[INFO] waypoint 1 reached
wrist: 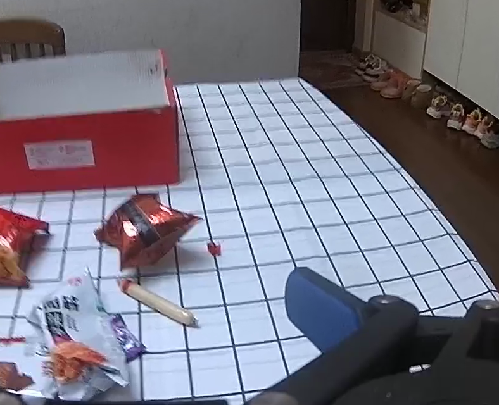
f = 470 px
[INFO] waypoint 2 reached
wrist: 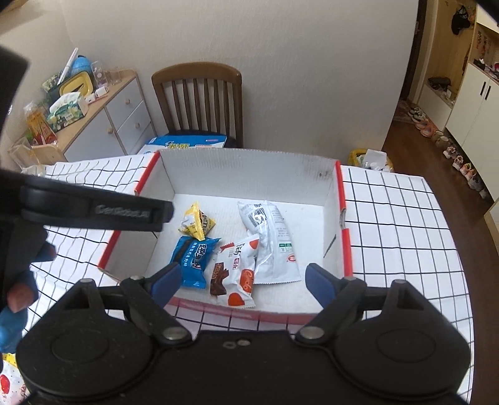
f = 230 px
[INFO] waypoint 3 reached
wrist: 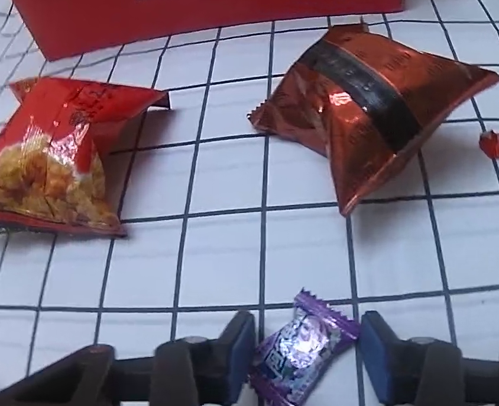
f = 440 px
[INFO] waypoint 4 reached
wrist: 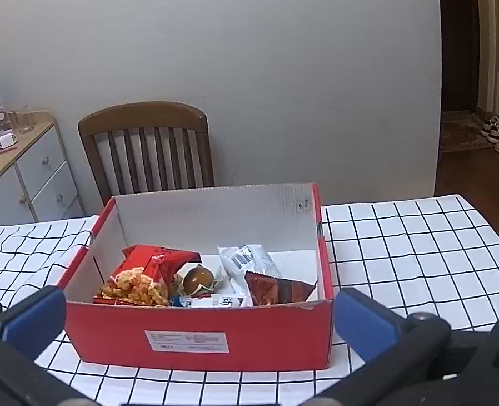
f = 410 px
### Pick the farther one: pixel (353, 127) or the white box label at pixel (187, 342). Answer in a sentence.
Given pixel (353, 127) and the white box label at pixel (187, 342), the farther one from the lens is pixel (353, 127).

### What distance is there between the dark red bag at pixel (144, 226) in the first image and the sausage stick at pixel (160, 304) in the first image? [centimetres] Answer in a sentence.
The distance from the dark red bag at pixel (144, 226) in the first image to the sausage stick at pixel (160, 304) in the first image is 7.4 centimetres.

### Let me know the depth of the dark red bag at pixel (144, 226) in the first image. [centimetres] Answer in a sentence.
From where the picture was taken, the dark red bag at pixel (144, 226) in the first image is about 42.3 centimetres away.

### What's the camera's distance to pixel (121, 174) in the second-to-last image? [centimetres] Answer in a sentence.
Pixel (121, 174) in the second-to-last image lies at roughly 23.5 centimetres from the camera.

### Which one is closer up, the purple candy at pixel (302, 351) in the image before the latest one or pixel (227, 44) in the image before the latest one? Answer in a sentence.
Out of the purple candy at pixel (302, 351) in the image before the latest one and pixel (227, 44) in the image before the latest one, closest to the camera is the purple candy at pixel (302, 351) in the image before the latest one.

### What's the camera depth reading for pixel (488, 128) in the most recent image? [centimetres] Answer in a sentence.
Along the camera's viewing axis, pixel (488, 128) in the most recent image is 248.8 centimetres out.

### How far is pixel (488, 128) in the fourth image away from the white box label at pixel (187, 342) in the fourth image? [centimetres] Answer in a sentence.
The Euclidean distance from pixel (488, 128) in the fourth image to the white box label at pixel (187, 342) in the fourth image measures 279.1 centimetres.

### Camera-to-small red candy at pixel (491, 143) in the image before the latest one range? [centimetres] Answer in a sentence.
Relative to the camera, the small red candy at pixel (491, 143) in the image before the latest one sits at a depth of 19.3 centimetres.

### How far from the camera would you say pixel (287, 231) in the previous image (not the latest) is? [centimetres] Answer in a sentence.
Pixel (287, 231) in the previous image (not the latest) lies at roughly 19.5 centimetres from the camera.

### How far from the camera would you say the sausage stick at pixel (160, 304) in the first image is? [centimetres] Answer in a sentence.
From where the picture was taken, the sausage stick at pixel (160, 304) in the first image is about 40.0 centimetres away.

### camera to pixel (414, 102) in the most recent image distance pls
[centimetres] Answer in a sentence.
The z-distance from the camera to pixel (414, 102) in the most recent image is 125.5 centimetres.

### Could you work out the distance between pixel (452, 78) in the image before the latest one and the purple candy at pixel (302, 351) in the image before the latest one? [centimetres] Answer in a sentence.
The vector from pixel (452, 78) in the image before the latest one to the purple candy at pixel (302, 351) in the image before the latest one has a length of 11.9 centimetres.

